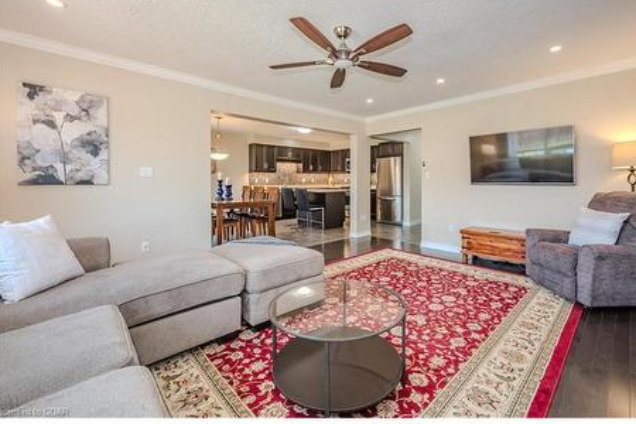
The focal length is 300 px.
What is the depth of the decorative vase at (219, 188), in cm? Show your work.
Opposite edges: (220, 178), (219, 201)
Real size ≈ 34.2 cm
Apparent size = √((220 - 219)² + (201 - 178)²) = 23 px
Distance = focal length · real size / apparent size = 300 · 34.2 / 23 = 446.1 cm
